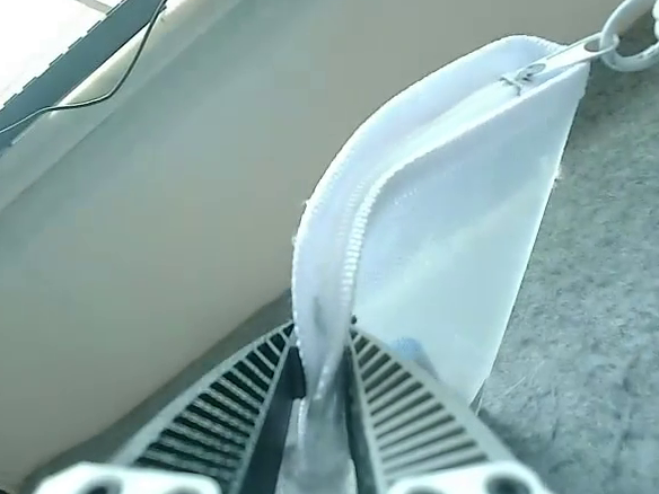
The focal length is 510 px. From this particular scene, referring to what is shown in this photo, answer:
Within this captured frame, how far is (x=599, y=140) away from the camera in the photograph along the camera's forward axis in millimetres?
419

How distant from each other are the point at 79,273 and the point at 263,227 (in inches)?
7.72

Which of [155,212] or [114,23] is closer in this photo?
[114,23]

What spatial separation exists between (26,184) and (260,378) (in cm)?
43.1

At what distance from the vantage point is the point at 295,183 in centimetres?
51.9

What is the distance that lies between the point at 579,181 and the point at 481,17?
18.4 centimetres

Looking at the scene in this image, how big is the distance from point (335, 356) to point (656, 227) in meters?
0.286

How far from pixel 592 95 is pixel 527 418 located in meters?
0.334

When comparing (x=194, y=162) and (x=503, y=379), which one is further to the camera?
(x=194, y=162)

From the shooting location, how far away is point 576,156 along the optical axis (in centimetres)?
42.4

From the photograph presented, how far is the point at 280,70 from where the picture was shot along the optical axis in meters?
0.467

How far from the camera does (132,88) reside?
1.365 ft

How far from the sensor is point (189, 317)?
573mm

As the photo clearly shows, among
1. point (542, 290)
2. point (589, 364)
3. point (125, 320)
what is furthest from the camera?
point (125, 320)

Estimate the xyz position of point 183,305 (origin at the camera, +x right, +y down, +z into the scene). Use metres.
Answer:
(-0.162, 0.065, 0.565)

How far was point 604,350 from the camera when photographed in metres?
0.279

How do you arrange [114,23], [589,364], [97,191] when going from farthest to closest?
1. [97,191]
2. [114,23]
3. [589,364]

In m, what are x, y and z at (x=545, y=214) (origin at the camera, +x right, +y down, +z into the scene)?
(0.166, -0.025, 0.393)

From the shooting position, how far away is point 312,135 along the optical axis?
1.638 feet

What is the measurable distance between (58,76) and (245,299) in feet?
0.927

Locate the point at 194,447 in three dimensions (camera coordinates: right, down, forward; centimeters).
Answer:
(-2.3, 3.4, 8.7)

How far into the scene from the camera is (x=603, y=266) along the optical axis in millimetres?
322

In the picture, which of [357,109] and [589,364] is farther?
[357,109]
